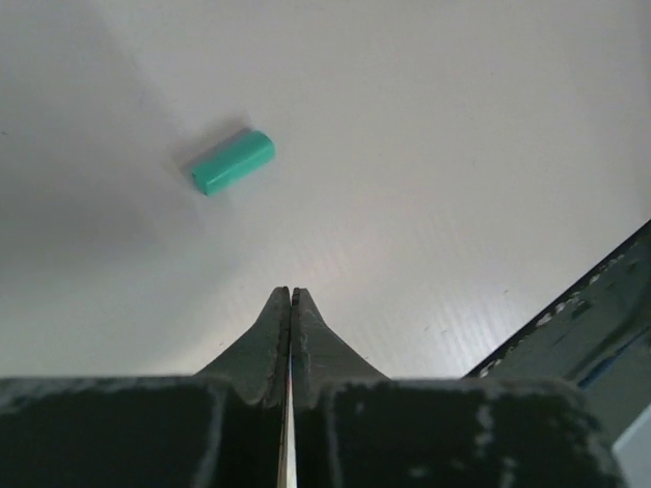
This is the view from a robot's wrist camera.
> is point (286, 161) behind point (410, 306) depth-wise
Answer yes or no.
No
> Depth reading at point (178, 326)? No need to be exact.
It's about 17 cm away.
> Which sits in front relative to the camera, point (244, 30) or point (31, 200)?
Going with point (31, 200).
> I'd like the distance from the camera to point (405, 159). No need to be exact.
Estimated at 21 cm.
> How far does the camera sit from point (16, 360)? No need to be exact.
Looks like 14 cm.
